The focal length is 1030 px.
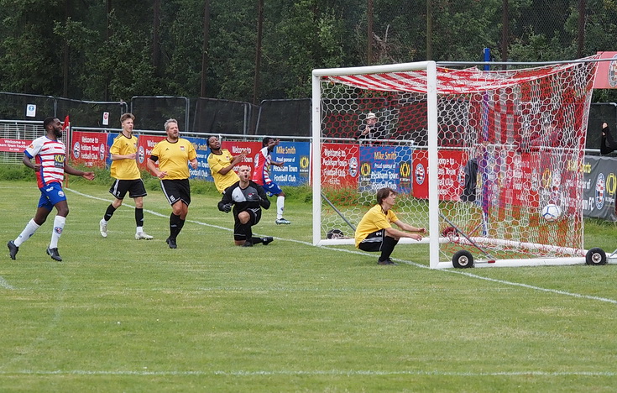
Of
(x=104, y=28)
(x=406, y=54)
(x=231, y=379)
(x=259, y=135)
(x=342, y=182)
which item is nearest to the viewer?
(x=231, y=379)

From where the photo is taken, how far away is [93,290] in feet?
35.4

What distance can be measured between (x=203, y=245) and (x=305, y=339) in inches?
311

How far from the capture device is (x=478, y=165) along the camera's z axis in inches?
615

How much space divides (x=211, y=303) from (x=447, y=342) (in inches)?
108

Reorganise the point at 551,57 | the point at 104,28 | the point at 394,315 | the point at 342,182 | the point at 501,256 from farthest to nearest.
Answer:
the point at 104,28 > the point at 551,57 > the point at 342,182 > the point at 501,256 > the point at 394,315

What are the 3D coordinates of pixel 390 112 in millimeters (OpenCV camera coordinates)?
(1598, -1638, 19984)

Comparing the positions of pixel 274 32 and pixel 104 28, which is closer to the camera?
pixel 274 32

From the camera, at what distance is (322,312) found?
31.1 ft

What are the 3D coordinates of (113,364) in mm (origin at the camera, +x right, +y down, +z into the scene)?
(-1380, 1193, 7293)

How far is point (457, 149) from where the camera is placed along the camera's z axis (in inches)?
703

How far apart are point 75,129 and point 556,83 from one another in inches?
1033

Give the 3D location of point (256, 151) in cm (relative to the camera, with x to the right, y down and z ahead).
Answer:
(-146, -126, 2892)

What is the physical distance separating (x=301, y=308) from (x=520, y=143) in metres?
6.73

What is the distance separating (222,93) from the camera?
173 ft

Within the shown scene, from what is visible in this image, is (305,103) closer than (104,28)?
Yes

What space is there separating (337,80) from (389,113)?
4.10 metres

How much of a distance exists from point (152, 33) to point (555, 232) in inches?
1852

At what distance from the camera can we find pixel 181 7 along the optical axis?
188ft

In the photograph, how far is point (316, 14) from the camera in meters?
49.8

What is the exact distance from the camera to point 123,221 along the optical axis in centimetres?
2041

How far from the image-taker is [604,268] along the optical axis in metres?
13.0

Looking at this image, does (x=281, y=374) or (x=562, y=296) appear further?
(x=562, y=296)
